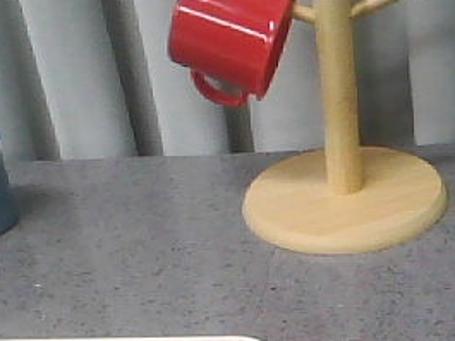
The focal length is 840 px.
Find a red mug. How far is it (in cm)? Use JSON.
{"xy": [230, 19], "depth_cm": 52.6}
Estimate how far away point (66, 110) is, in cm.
71.0
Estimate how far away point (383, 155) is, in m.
0.65
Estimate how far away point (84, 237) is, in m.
0.61
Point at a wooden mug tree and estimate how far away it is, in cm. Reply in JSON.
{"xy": [349, 197], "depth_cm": 60.1}
